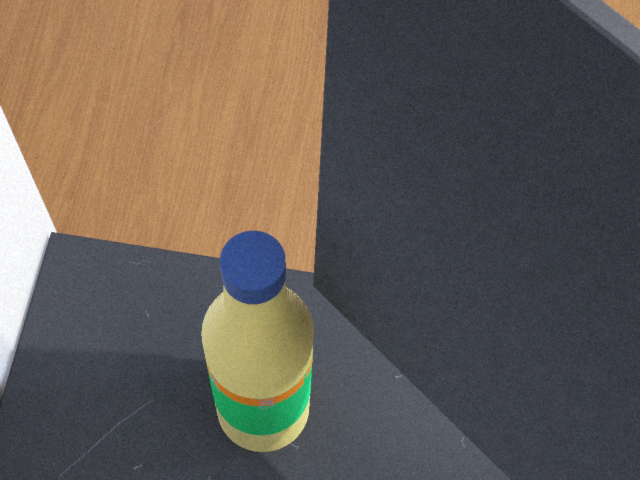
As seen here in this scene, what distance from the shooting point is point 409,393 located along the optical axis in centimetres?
70.3

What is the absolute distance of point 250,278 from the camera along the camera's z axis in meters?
0.484

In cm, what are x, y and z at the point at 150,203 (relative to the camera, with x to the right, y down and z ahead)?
(-22.8, -4.9, 144.0)

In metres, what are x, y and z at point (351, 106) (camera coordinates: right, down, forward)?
(0.012, -0.050, 0.399)

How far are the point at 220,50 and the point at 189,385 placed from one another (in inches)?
36.46

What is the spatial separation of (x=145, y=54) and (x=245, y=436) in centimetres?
98.9

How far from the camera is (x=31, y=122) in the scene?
1.489 meters

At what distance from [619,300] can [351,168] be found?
0.135m

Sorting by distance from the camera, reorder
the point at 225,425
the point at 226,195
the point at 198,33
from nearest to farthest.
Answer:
the point at 225,425
the point at 226,195
the point at 198,33

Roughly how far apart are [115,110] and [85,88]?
5.8cm

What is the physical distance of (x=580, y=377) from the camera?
1.310ft

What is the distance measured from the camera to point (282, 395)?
585 mm

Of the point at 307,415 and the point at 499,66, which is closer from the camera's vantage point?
the point at 499,66

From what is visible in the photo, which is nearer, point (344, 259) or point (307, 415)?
point (344, 259)

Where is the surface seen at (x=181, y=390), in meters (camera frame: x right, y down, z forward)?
(-0.090, 0.098, 0.700)

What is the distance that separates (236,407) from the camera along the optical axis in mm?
604

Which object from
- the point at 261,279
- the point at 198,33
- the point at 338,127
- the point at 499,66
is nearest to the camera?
the point at 499,66

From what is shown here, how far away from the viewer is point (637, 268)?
0.321 metres

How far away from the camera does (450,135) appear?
1.166 ft

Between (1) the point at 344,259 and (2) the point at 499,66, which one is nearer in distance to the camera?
(2) the point at 499,66

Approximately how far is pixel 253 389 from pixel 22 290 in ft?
0.744

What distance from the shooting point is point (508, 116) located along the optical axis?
32.1 cm

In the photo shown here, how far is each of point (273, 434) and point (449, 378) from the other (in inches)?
6.87
